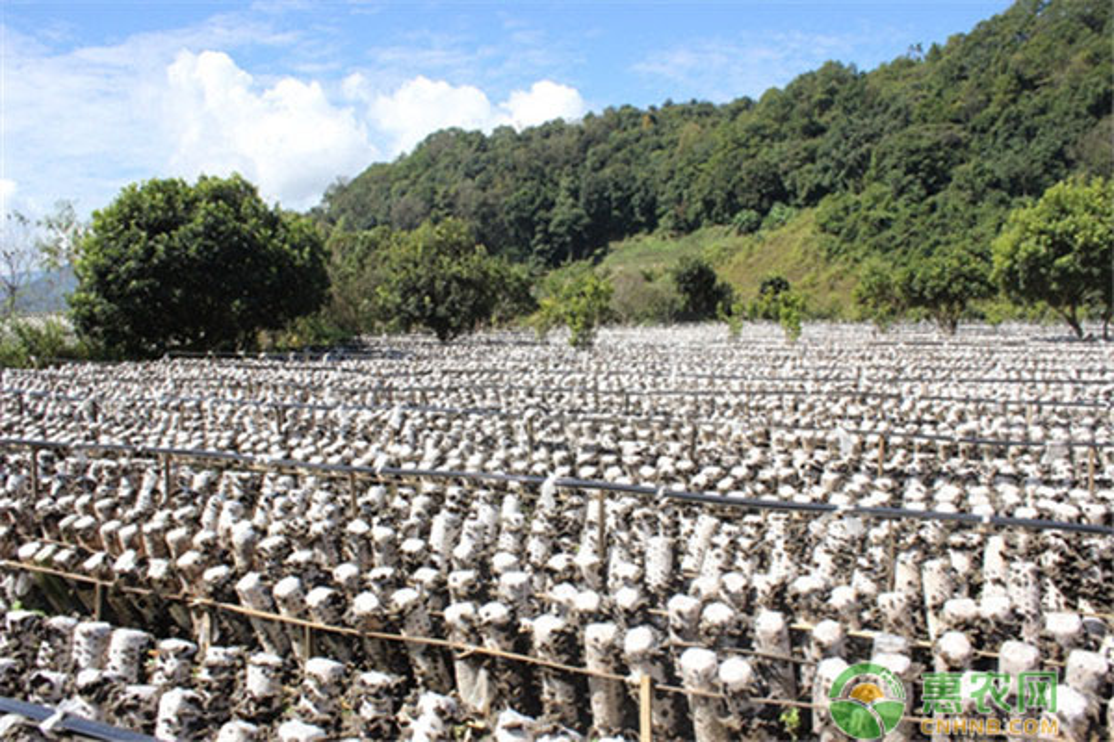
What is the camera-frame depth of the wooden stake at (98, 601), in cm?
561.7
